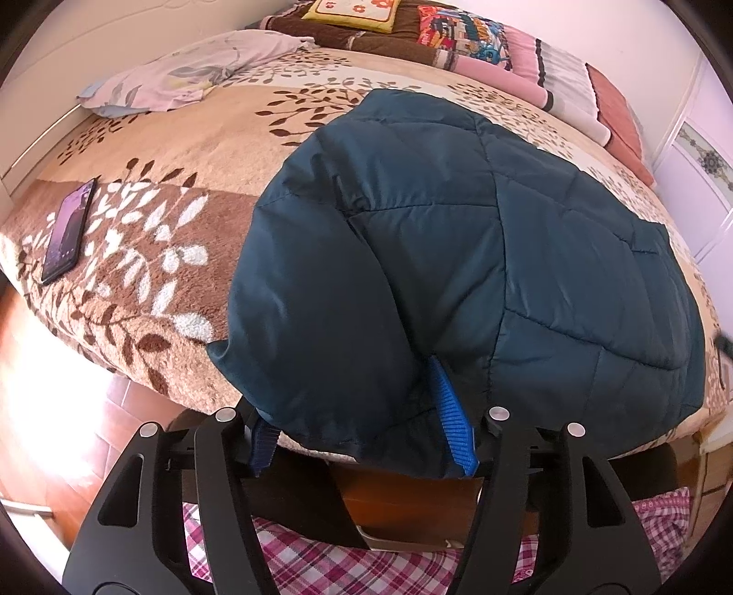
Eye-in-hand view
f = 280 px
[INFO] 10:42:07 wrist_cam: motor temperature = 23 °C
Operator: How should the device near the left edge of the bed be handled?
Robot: Gently, avoiding drops or screen pressure.
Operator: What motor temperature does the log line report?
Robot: 23 °C
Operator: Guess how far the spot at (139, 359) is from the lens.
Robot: Its depth is about 15.0 centimeters.
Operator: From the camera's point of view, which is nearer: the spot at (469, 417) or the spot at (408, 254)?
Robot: Should be the spot at (469, 417).
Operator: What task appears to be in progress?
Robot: The grippers appear to be handling or folding a quilted fabric item on a bed.
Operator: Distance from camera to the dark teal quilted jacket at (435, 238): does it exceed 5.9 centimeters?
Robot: Yes.
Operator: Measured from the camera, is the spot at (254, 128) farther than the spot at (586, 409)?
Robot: Yes.
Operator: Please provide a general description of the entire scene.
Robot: A wide-angle view shows a bed with a brown and beige leaf-patterned cover, on which a large dark teal quilted item is spread and a smartphone lies to the left. Several cushions and folded fabrics rest toward the back, and a plaid cloth is visible below the bed. Black gripper parts with blue ribbed tips extend into the foreground.
